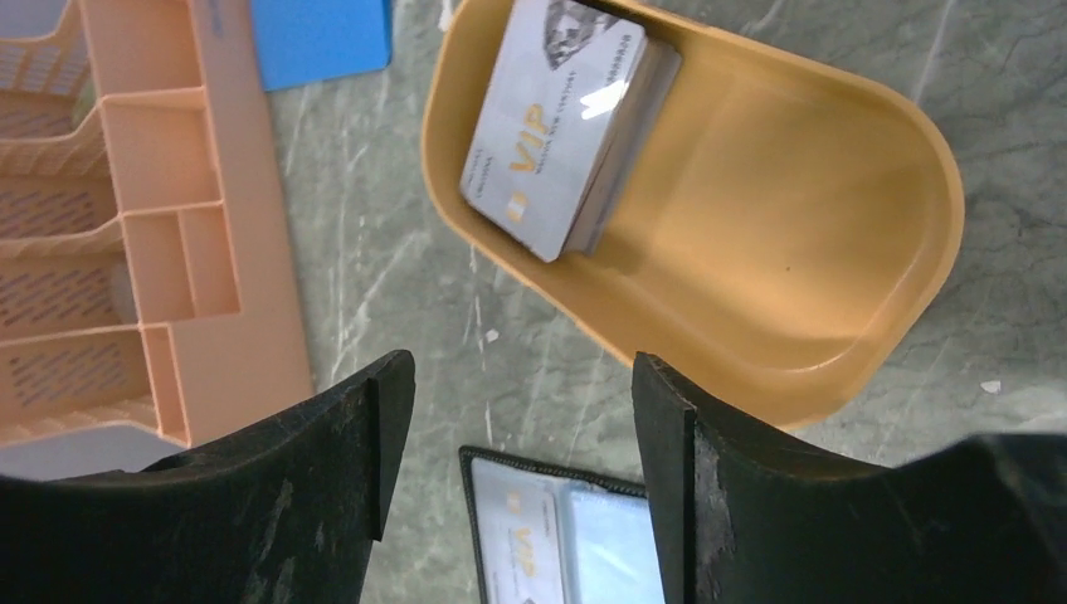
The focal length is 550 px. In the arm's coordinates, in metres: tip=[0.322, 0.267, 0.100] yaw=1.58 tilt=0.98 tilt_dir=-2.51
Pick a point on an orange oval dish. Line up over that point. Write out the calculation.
Orange oval dish: at (765, 273)
Going straight down, the gripper lands at: (623, 339)
Error right in the picture: about 0.035 m
Error up in the picture: about 0.023 m
Picture right, in the arm's axes = (cos(yaw), sin(yaw)) = (cos(1.58), sin(1.58)) = (-0.009, 1.000)
Picture up, in the arm's axes = (-sin(yaw), cos(yaw)) = (-1.000, -0.009)
Move = error right * picture right + error up * picture up = 0.035 * (-0.009, 1.000) + 0.023 * (-1.000, -0.009) = (-0.023, 0.035) m
Goal = tip + move = (0.322, 0.267) + (-0.023, 0.035) = (0.299, 0.302) m
Length of the move = sqrt((-0.023)^2 + 0.035^2) = 0.042 m
Lined up to begin with (within 0.02 m)? 0.042 >= 0.02, so no
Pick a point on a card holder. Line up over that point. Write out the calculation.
Card holder: at (561, 521)
Going straight down, the gripper lands at: (623, 339)
Error right in the picture: about -0.052 m
Error up in the picture: about -0.099 m
Picture right, in the arm's axes = (cos(yaw), sin(yaw)) = (cos(1.58), sin(1.58)) = (-0.009, 1.000)
Picture up, in the arm's axes = (-sin(yaw), cos(yaw)) = (-1.000, -0.009)
Move = error right * picture right + error up * picture up = -0.052 * (-0.009, 1.000) + (-0.099) * (-1.000, -0.009) = (0.099, -0.051) m
Goal = tip + move = (0.322, 0.267) + (0.099, -0.051) = (0.421, 0.216) m
Length of the move = sqrt(0.099^2 + (-0.051)^2) = 0.111 m
Lined up to begin with (within 0.02 m)? 0.111 >= 0.02, so no
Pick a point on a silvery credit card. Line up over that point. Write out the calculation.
Silvery credit card: at (571, 49)
Going straight down, the gripper lands at: (623, 339)
Error right in the picture: about -0.023 m
Error up in the picture: about 0.099 m
Picture right, in the arm's axes = (cos(yaw), sin(yaw)) = (cos(1.58), sin(1.58)) = (-0.009, 1.000)
Picture up, in the arm's axes = (-sin(yaw), cos(yaw)) = (-1.000, -0.009)
Move = error right * picture right + error up * picture up = -0.023 * (-0.009, 1.000) + 0.099 * (-1.000, -0.009) = (-0.099, -0.024) m
Goal = tip + move = (0.322, 0.267) + (-0.099, -0.024) = (0.223, 0.243) m
Length of the move = sqrt((-0.099)^2 + (-0.024)^2) = 0.102 m
Lined up to begin with (within 0.02 m)? 0.102 >= 0.02, so no
